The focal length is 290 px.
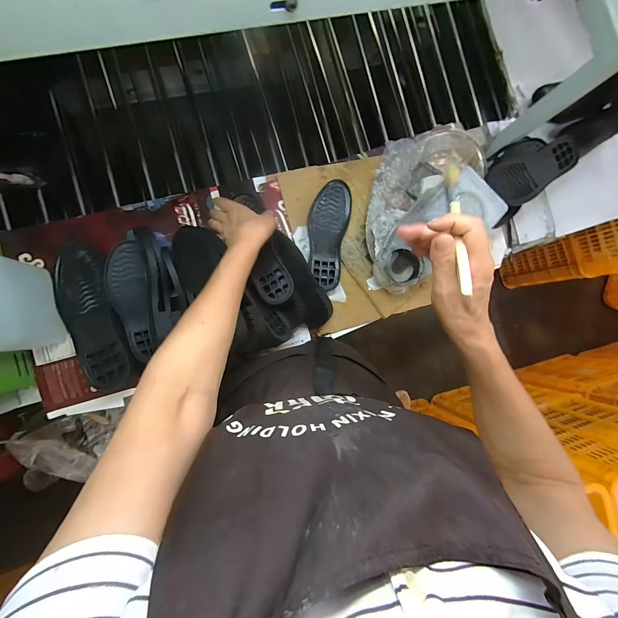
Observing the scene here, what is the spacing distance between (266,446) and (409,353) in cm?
124.7

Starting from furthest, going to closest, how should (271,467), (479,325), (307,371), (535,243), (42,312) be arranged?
1. (535,243)
2. (42,312)
3. (307,371)
4. (479,325)
5. (271,467)

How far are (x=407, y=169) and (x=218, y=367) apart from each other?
52.4 cm

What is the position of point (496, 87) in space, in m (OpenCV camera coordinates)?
(0.455, -0.539, 0.700)

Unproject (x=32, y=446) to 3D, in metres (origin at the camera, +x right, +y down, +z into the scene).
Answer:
(-0.817, 0.407, 0.850)

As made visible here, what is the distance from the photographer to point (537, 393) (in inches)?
45.34

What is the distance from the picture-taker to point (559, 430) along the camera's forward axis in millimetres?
902

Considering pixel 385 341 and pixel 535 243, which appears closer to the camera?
pixel 535 243

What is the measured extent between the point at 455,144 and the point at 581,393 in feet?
3.704

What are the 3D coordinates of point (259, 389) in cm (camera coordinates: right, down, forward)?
(-6.4, 10.3, 36.8)

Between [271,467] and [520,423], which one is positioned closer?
[271,467]

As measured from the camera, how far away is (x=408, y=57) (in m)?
0.690

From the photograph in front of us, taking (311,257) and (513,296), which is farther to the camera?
(513,296)

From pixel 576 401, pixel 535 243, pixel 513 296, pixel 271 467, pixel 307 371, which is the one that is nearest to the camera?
pixel 271 467

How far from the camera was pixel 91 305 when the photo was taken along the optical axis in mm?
484

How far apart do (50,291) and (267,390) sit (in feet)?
1.333

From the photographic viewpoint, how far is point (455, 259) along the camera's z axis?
0.262 meters

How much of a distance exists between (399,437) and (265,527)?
0.353ft

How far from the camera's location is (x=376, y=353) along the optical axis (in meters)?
1.388

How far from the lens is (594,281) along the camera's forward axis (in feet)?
5.270

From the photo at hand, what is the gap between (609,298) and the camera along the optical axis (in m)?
1.701

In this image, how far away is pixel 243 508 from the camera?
0.548ft

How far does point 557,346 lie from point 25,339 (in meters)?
1.912
